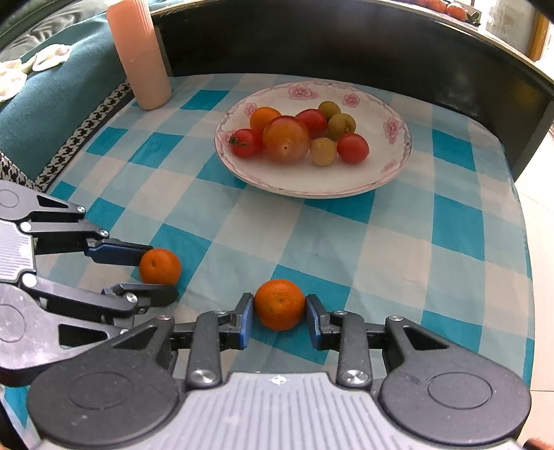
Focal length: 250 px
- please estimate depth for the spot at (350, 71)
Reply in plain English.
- Its depth is about 28.3 centimeters.
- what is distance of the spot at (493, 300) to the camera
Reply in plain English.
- Around 15.0 centimeters.
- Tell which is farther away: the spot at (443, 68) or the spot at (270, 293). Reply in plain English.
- The spot at (443, 68), I'd say.
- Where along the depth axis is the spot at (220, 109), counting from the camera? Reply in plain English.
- I'd say 30.4 centimeters.
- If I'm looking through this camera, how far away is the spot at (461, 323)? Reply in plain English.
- Somewhere near 14.8 centimeters.
